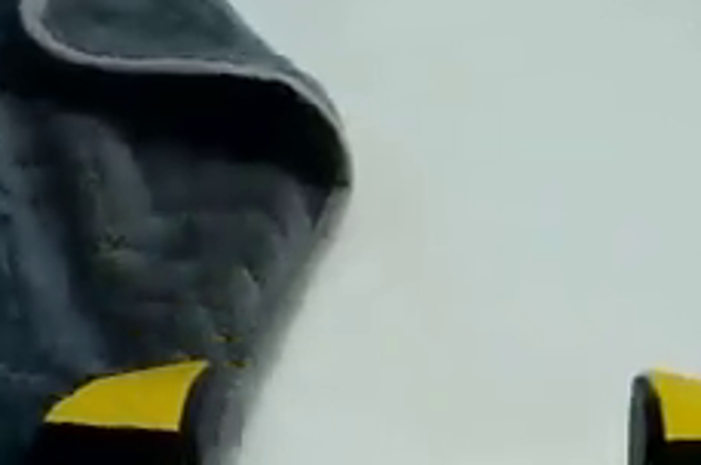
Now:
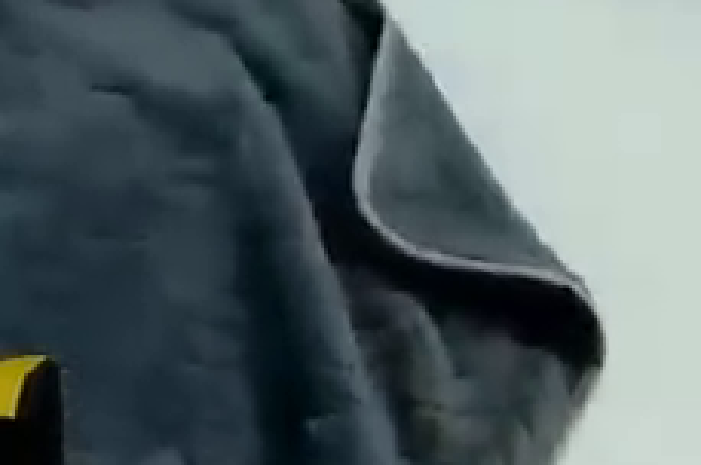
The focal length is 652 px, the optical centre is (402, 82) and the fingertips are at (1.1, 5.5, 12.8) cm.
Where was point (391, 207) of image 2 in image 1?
[75, 27]
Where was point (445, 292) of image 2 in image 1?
[144, 117]
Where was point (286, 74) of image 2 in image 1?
out of view
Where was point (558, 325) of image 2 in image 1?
[284, 139]
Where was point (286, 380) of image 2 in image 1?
out of view
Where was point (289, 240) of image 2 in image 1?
out of view
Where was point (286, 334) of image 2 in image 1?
out of view
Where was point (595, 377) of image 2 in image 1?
[343, 202]
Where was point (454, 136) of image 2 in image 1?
out of view
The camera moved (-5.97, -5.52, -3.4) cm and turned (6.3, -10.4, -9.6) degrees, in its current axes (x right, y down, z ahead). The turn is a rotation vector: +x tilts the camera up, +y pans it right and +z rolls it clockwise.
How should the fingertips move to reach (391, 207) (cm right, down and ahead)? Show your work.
In image 1: (75, 27)
Lens distortion: too large to triangulate
Depth by eye: about 22.9 cm
Right of the camera = (x - centre x) * depth / focal length = (391 - 402) * 22.9 / 652 = -0.4 cm
Down from the camera = (y - centre y) * depth / focal length = (207 - 82) * 22.9 / 652 = 4.4 cm
Offset = (right, down, depth) - fingertips = (-0.4, 4.4, 22.9) - (1.1, 5.5, 12.8) = (-1.5, -1.1, 10.1) cm
Is that point where the fingertips would close? no
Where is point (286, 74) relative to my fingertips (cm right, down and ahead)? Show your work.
In image 1: out of view, so can't triangulate
Depth by eye: about 29.4 cm
Right of the camera = (x - centre x) * depth / focal length = (286 - 402) * 29.4 / 652 = -5.2 cm
Down from the camera = (y - centre y) * depth / focal length = (74 - 82) * 29.4 / 652 = -0.4 cm
Offset = (right, down, depth) - fingertips = (-5.2, -0.4, 29.4) - (1.1, 5.5, 12.8) = (-6.3, -5.9, 16.6) cm
Is that point where the fingertips would close? no
